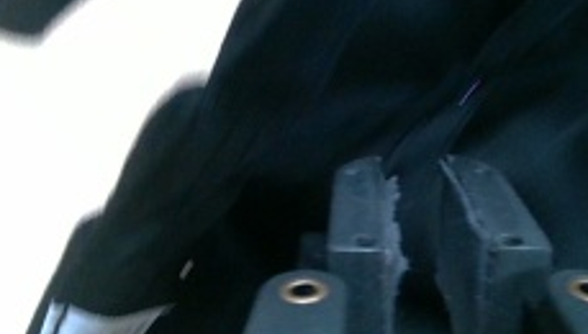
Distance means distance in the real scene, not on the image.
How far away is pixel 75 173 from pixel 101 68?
0.155 feet

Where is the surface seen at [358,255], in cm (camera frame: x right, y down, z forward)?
(0.9, 1.2, 7.2)

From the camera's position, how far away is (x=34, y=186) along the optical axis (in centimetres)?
17.9

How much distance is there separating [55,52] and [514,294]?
191 mm

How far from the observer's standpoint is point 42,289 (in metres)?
0.160

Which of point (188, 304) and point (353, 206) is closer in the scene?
point (353, 206)

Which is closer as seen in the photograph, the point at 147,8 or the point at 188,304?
the point at 188,304

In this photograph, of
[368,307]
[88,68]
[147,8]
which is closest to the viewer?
[368,307]

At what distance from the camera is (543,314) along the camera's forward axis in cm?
6.6

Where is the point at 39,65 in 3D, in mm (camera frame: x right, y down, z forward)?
(-89, -36, 208)

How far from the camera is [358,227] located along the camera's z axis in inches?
3.06

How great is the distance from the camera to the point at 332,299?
6.7 cm

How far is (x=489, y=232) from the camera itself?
0.243ft

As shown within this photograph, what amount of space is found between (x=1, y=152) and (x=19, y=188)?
1.5 cm

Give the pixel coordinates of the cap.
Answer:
[584, 122]

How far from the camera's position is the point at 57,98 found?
20.0 cm

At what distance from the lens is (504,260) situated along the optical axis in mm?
70

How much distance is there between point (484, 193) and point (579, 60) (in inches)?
4.07
